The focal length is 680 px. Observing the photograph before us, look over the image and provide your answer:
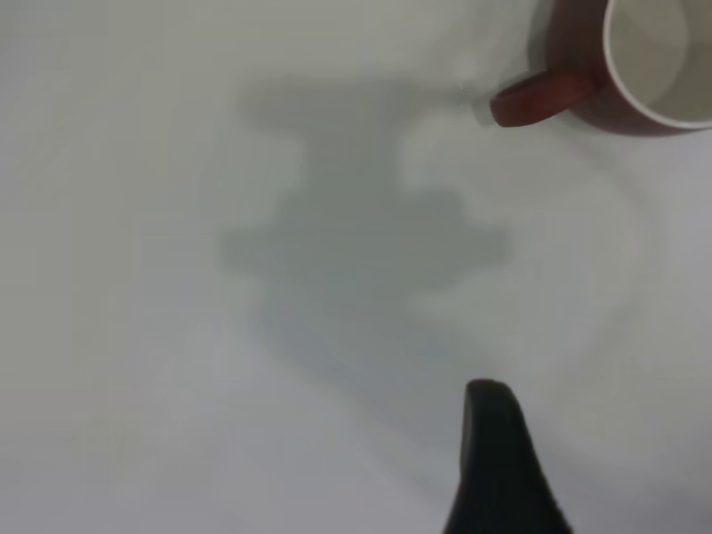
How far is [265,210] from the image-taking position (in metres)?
0.399

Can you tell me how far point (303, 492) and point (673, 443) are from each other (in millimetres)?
234

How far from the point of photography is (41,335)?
419mm

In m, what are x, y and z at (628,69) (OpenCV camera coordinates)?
(0.144, -0.112, 0.375)

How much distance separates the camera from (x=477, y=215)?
1.299ft

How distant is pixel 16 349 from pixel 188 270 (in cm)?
11.9

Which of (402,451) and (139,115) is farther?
(402,451)

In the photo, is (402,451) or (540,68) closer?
(540,68)

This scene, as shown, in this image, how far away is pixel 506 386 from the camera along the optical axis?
1.365ft

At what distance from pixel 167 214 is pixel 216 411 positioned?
12.6cm

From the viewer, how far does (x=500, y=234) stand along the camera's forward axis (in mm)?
398

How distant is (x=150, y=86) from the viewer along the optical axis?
0.384 meters

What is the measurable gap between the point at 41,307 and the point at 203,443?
0.128m

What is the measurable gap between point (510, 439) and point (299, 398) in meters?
0.332

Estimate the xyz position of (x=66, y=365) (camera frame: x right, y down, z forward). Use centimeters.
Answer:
(-18.3, 5.6, 42.4)

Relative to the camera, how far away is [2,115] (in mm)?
389

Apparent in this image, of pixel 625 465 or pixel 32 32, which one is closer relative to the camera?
pixel 32 32

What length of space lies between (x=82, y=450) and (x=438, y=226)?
0.265m

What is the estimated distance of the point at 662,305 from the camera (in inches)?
15.95

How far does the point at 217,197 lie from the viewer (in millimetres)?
398

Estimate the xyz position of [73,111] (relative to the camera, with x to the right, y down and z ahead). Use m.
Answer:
(-0.163, -0.092, 0.388)
